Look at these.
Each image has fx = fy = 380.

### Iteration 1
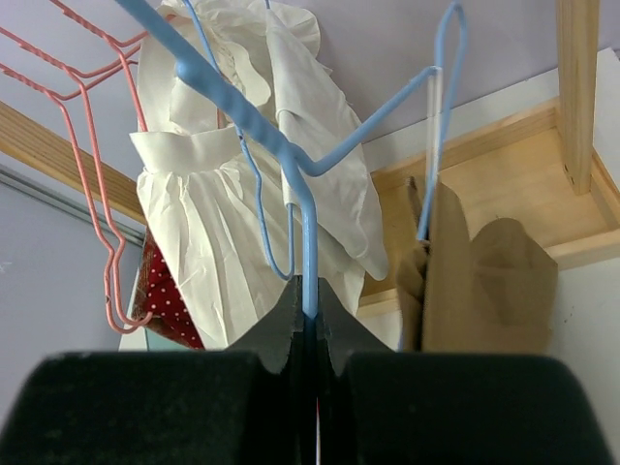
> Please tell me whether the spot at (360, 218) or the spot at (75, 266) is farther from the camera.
the spot at (75, 266)
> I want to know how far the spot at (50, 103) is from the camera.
26.3 inches
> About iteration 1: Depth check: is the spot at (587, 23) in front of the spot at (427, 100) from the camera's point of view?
yes

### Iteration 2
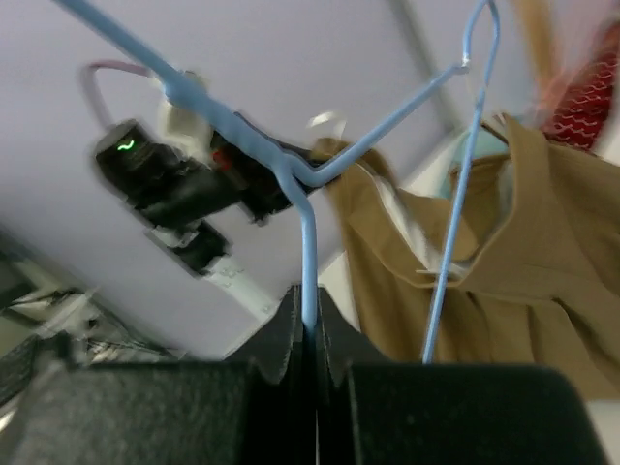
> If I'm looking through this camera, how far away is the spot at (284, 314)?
4.1 inches
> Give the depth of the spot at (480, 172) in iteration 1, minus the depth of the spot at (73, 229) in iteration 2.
-5.7 inches
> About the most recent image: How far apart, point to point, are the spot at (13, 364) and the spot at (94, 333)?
5.8 inches
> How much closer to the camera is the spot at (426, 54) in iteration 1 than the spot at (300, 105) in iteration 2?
13.3 inches
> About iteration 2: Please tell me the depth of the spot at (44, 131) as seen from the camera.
26.7 inches
